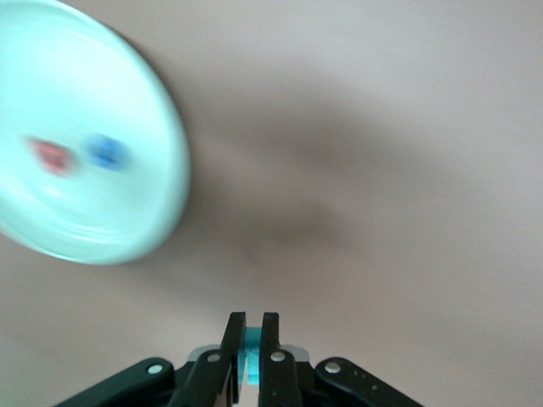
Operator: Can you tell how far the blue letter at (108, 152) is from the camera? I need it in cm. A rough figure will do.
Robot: 26cm
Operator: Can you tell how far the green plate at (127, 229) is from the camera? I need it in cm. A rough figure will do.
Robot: 28cm
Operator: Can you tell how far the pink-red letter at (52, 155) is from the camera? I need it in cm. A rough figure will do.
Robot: 27cm
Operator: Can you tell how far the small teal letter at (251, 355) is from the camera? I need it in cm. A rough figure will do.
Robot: 14cm
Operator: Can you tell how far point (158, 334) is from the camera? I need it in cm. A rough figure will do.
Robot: 34cm
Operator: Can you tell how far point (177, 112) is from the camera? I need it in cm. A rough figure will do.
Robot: 25cm
